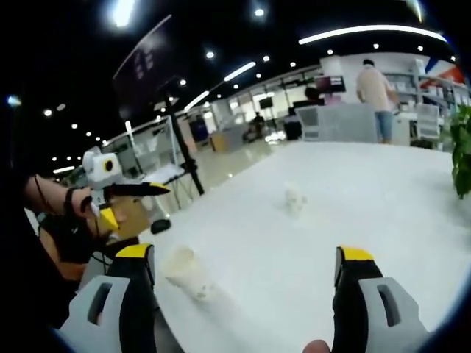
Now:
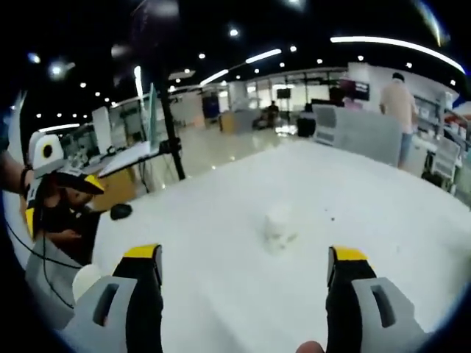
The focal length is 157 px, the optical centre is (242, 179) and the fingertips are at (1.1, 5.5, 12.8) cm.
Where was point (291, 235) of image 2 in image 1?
[304, 197]
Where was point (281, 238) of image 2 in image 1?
[298, 201]
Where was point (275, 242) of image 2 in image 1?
[294, 204]
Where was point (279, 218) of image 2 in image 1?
[293, 188]
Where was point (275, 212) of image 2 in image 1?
[290, 186]
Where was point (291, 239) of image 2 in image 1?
[304, 201]
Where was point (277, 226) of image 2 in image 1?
[293, 192]
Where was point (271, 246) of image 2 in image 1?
[292, 208]
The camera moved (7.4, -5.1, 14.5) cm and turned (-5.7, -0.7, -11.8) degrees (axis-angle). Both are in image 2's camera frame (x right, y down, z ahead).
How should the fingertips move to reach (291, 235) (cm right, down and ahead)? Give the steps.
Match in image 1: (304, 197)
Lens distortion: small
Without the rotation = (304, 197) rotated by (5.7, 0.7, 11.8) degrees = (302, 194)
Parallax in y = 194 − 235 = -41 px
Pixels from centre = 194 − 179 = 15 px
Depth = (focal length × move down − pixels from centre × move ahead) ÷ parallax = (157 × (-5.1) − 15 × 14.5) ÷ (-41) = (-800.7 − 217.5) ÷ (-41) = -1018.2 ÷ (-41) = 24.8 cm
Right of the camera ≈ 8.4 cm
Down from the camera ≈ 9.7 cm
From the fingertips = (right, down, depth) − fingertips = (8.4, 9.7, 24.8) − (1.1, 5.5, 12.8) = (7.3, 4.2, 12.0) cm
Would closing now pinch that exact spot? no
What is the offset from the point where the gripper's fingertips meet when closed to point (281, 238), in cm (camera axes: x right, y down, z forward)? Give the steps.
Match in image 1: (298, 201)
Lens distortion: small
Without the rotation = (298, 201) rotated by (5.7, 0.7, 11.8) degrees = (295, 196)
Parallax in y = 196 − 238 = -42 px
Pixels from centre = 196 − 179 = 17 px
Depth = (focal length × move down − pixels from centre × move ahead) ÷ parallax = (157 × (-5.1) − 17 × 14.5) ÷ (-42) = (-800.7 − 246.5) ÷ (-42) = -1047.2 ÷ (-42) = 24.9 cm
Right of the camera ≈ 6.6 cm
Down from the camera ≈ 10.1 cm
From the fingertips = (right, down, depth) − fingertips = (6.6, 10.1, 24.9) − (1.1, 5.5, 12.8) = (5.5, 4.6, 12.1) cm
Would closing now pinch that exact spot? no
